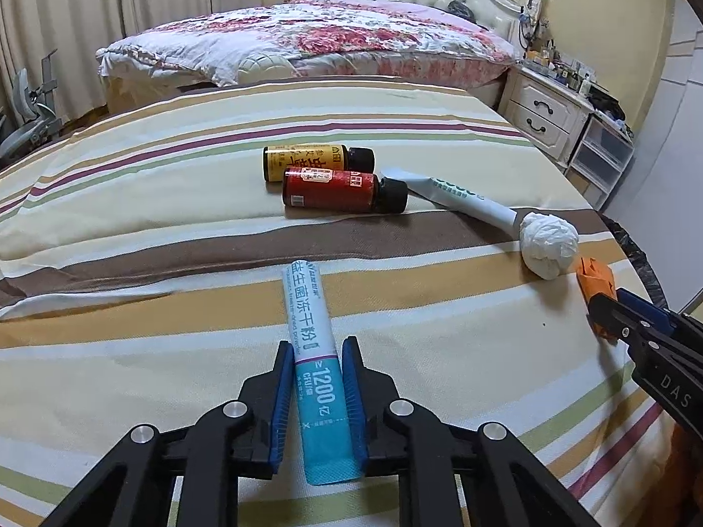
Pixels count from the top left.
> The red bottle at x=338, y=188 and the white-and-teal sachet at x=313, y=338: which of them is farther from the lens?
The red bottle.
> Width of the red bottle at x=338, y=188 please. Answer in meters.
0.025 meters.
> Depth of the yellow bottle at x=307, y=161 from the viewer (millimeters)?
182 millimeters.
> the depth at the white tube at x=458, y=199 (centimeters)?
17.3 centimeters.
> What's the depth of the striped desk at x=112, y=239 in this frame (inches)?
6.5 inches.
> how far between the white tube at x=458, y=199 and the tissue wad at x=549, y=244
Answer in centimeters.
6.4 centimeters.
